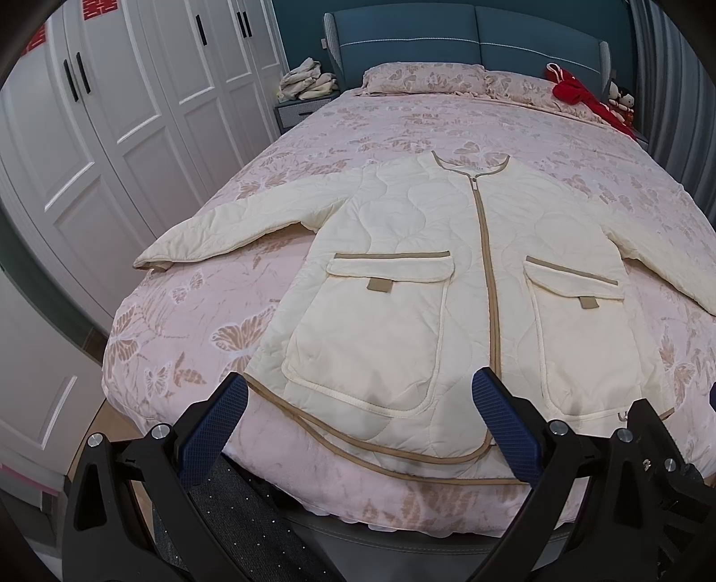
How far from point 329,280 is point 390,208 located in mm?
174

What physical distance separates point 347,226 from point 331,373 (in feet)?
0.772

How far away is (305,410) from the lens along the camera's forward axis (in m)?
0.240

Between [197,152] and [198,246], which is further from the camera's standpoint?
[197,152]

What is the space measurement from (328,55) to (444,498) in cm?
225.1

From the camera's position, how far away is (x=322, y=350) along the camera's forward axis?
276 mm

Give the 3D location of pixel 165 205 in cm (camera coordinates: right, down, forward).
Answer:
(-88.1, -39.0, 99.8)

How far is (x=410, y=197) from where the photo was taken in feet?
1.484

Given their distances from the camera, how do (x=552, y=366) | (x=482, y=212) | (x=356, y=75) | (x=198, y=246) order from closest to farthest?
(x=552, y=366) < (x=482, y=212) < (x=198, y=246) < (x=356, y=75)

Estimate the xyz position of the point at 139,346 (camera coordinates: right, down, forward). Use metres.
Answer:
(-0.355, 0.090, 0.339)

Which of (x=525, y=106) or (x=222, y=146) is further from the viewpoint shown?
(x=222, y=146)

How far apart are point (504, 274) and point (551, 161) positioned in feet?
1.700

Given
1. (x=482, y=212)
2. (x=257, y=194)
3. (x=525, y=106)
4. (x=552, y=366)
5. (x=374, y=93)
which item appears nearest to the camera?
(x=552, y=366)

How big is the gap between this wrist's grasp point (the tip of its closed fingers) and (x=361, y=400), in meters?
0.128

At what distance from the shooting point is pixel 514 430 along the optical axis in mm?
71

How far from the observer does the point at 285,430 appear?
0.250m

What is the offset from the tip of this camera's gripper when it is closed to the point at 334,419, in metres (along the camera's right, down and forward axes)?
(-0.021, 0.083, 0.103)

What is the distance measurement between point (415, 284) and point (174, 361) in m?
0.339

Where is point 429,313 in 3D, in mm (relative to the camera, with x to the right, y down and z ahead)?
(78, 24, 292)

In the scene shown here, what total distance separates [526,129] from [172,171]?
1.492 m

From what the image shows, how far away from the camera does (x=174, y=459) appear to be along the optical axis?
57mm

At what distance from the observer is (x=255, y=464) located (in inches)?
9.22

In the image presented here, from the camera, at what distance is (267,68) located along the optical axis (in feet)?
4.610

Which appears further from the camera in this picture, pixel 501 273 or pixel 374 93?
pixel 374 93

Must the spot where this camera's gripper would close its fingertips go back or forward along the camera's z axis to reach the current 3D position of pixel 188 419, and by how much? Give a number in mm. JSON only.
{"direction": "back", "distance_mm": 58}

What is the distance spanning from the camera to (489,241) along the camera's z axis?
0.360 m

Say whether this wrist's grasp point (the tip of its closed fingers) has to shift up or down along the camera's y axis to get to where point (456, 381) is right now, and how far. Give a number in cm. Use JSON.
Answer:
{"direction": "down", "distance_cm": 5.1}
